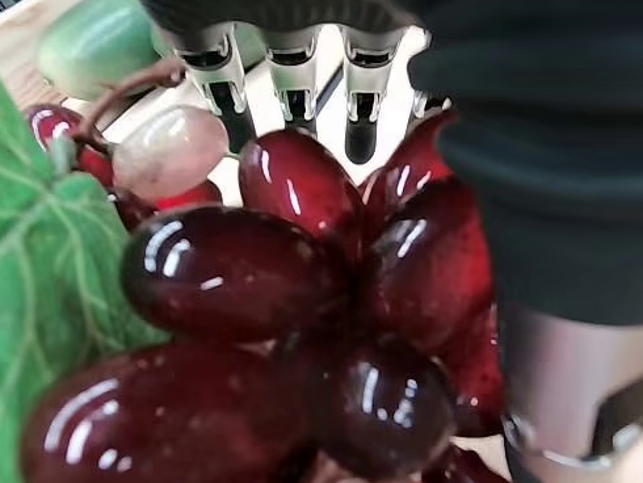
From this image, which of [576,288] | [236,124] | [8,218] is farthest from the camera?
[236,124]

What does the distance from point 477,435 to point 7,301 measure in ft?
0.340

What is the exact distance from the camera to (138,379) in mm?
70

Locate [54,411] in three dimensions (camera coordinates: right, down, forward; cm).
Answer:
(-4.2, 2.7, 6.6)

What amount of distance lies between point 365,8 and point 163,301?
6.9 centimetres

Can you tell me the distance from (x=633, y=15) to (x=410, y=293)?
5.5 centimetres

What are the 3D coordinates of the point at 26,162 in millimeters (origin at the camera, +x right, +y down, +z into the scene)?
(-55, -15, 83)

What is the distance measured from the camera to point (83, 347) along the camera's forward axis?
0.082 m

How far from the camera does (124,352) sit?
0.257 feet

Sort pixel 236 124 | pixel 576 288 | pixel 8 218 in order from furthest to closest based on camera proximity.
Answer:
1. pixel 236 124
2. pixel 8 218
3. pixel 576 288

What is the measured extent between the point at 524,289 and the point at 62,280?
8.2cm

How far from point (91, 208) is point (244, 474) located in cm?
6.3

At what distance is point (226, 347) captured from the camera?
78 mm

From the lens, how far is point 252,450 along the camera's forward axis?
0.073 m

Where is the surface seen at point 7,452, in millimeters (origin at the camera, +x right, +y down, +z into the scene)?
(-49, 33, 65)

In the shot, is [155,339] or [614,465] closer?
[614,465]

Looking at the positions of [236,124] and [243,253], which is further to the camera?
[236,124]

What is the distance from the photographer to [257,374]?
0.077 m

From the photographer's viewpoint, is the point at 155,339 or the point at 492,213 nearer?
the point at 492,213

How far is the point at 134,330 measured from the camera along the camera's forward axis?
3.56 inches

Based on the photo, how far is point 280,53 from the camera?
13.0 centimetres

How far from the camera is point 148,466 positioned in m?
0.065
